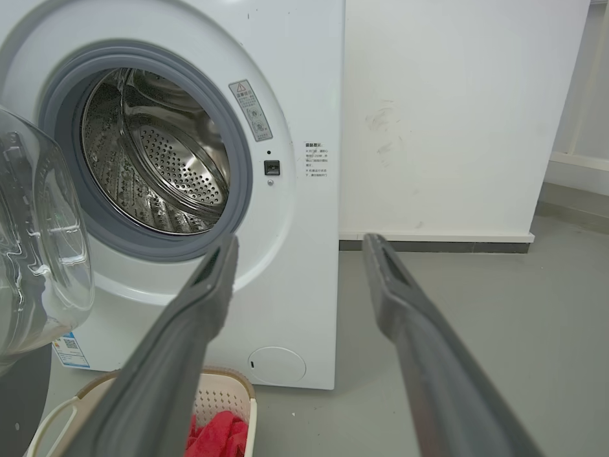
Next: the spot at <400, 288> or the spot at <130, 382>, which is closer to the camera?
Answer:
the spot at <130, 382>
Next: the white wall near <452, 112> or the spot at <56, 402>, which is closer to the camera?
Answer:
the spot at <56, 402>
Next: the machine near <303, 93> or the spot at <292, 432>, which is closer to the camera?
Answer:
the machine near <303, 93>
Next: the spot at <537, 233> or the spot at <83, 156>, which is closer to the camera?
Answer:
the spot at <83, 156>
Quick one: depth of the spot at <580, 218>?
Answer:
around 52.9 inches
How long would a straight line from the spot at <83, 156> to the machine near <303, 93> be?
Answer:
around 16.5 inches
